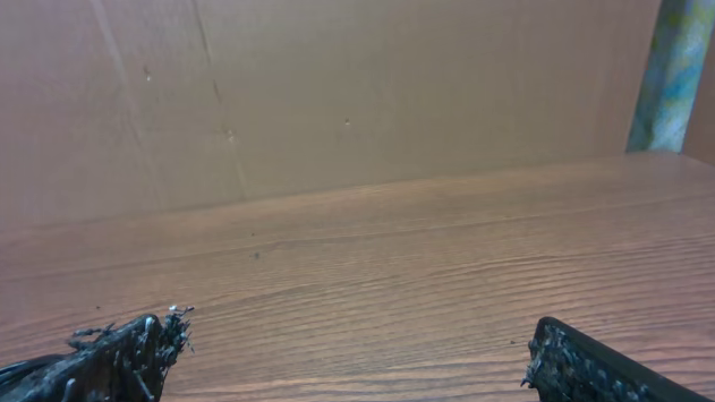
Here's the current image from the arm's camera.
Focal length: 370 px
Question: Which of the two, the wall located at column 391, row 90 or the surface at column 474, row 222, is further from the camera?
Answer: It's the wall located at column 391, row 90.

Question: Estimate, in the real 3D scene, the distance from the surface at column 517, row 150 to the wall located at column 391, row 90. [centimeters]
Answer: Estimated: 24 cm.

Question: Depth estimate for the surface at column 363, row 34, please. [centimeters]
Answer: The camera is 53 cm from the surface at column 363, row 34.

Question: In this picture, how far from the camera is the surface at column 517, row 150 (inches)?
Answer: Depth: 25 in.

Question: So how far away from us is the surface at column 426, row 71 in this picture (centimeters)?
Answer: It's about 56 cm away.

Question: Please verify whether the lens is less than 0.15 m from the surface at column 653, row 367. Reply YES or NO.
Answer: NO

